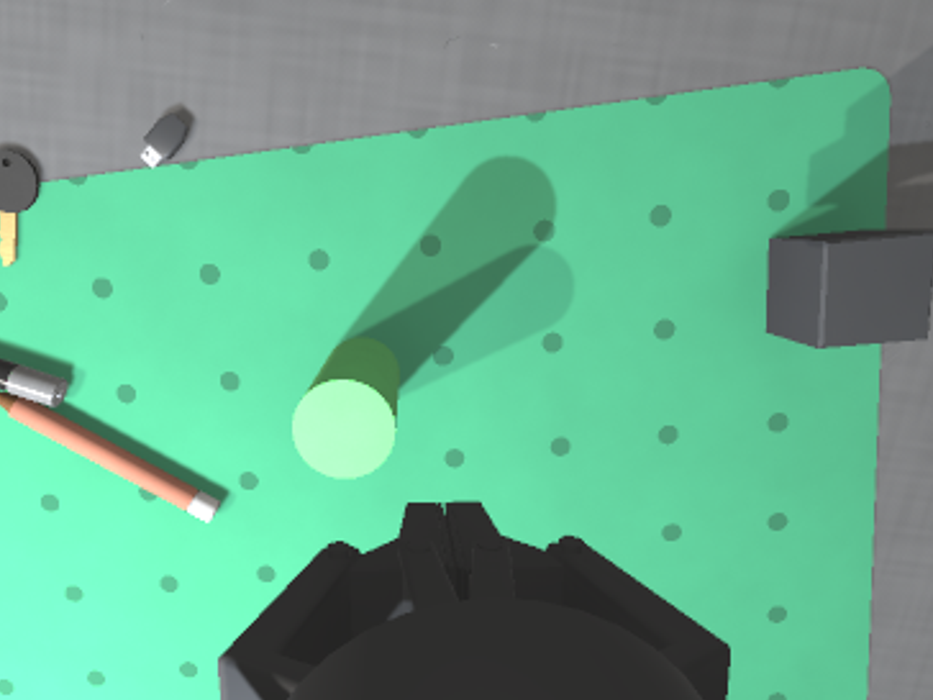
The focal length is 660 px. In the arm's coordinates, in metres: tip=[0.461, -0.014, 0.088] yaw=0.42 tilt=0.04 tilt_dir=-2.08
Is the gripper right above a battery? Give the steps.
Battery: at (8, 375)
Going straight down, the gripper lands at: (427, 373)
Error right in the picture ≈ -0.198 m
Error up in the picture ≈ 0.006 m
Picture right, in the arm's axes = (cos(yaw), sin(yaw)) = (cos(0.42), sin(0.42)) = (0.913, 0.408)
Picture up, in the arm's axes = (-sin(yaw), cos(yaw)) = (-0.408, 0.913)
Move = error right × picture right + error up × picture up = -0.198 × (0.913, 0.408) + 0.006 × (-0.408, 0.913) = (-0.183, -0.075) m
New position = tip + move = (0.461, -0.014) + (-0.183, -0.075) = (0.278, -0.089) m
Length of the move = √((-0.183)² + (-0.075)²) = 0.198 m
Lined up (within 0.02 m)? 0.198 ≥ 0.02, so no
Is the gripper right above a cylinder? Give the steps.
Cylinder: at (349, 411)
Going straight down, the gripper lands at: (427, 373)
Error right in the picture ≈ -0.029 m
Error up in the picture ≈ 0.007 m, ignoring height (the point only appears below the landing spot because of the viewpoint)
Picture right, in the arm's axes = (cos(yaw), sin(yaw)) = (cos(0.42), sin(0.42)) = (0.913, 0.408)
Picture up, in the arm's axes = (-sin(yaw), cos(yaw)) = (-0.408, 0.913)
Move = error right × picture right + error up × picture up = -0.029 × (0.913, 0.408) + 0.007 × (-0.408, 0.913) = (-0.029, -0.005) m
New position = tip + move = (0.461, -0.014) + (-0.029, -0.005) = (0.432, -0.019) m
Length of the move = √((-0.029)² + (-0.005)²) = 0.029 m
Lined up (within 0.02 m)? 0.029 ≥ 0.02, so no
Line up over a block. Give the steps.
Block: at (852, 288)
Going straight down, the gripper lands at: (427, 373)
Error right in the picture ≈ 0.170 m
Error up in the picture ≈ 0.041 m
Picture right, in the arm's axes = (cos(yaw), sin(yaw)) = (cos(0.42), sin(0.42)) = (0.913, 0.408)
Picture up, in the arm's axes = (-sin(yaw), cos(yaw)) = (-0.408, 0.913)
Move = error right × picture right + error up × picture up = 0.170 × (0.913, 0.408) + 0.041 × (-0.408, 0.913) = (0.138, 0.107) m
New position = tip + move = (0.461, -0.014) + (0.138, 0.107) = (0.599, 0.093) m
Length of the move = √(0.138² + 0.107²) = 0.175 m
Lined up to begin with (within 0.02 m)? 0.175 ≥ 0.02, so no
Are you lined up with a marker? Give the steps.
Marker: at (106, 455)
Going straight down, the gripper lands at: (427, 373)
Error right in the picture ≈ -0.157 m
Error up in the picture ≈ -0.035 m
Picture right, in the arm's axes = (cos(yaw), sin(yaw)) = (cos(0.42), sin(0.42)) = (0.913, 0.408)
Picture up, in the arm's axes = (-sin(yaw), cos(yaw)) = (-0.408, 0.913)
Move = error right × picture right + error up × picture up = -0.157 × (0.913, 0.408) + (-0.035) × (-0.408, 0.913) = (-0.129, -0.096) m
New position = tip + move = (0.461, -0.014) + (-0.129, -0.096) = (0.332, -0.110) m
Length of the move = √((-0.129)² + (-0.096)²) = 0.161 m
Lined up (within 0.02 m)? 0.161 ≥ 0.02, so no
